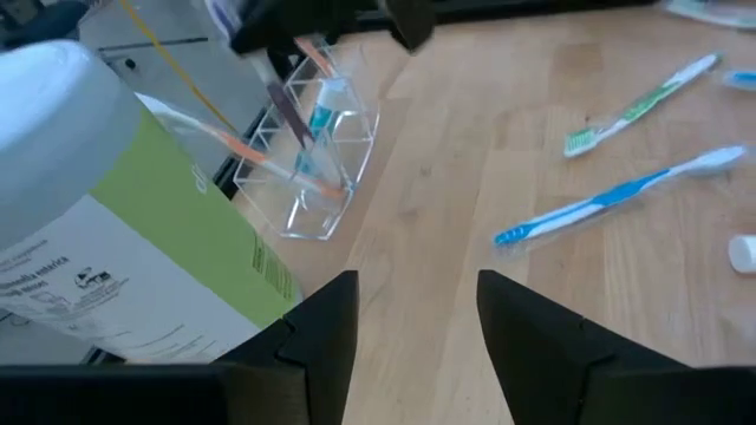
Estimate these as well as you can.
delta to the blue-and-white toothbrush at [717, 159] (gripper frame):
23.2 cm to the right, 0.1 cm up, 17.5 cm forward
